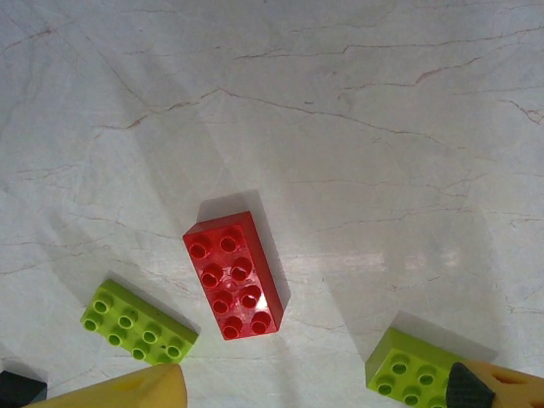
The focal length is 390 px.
Query: Would lifting the lime-green lego @ (116, 314) straight up in the picture leave it on the right side of the image?
Result: no
Query: After turning the printed photo 360 degrees, which side of the red lego @ (224, 246) is the lime-green lego @ (116, 314) on, left or right?
Result: left
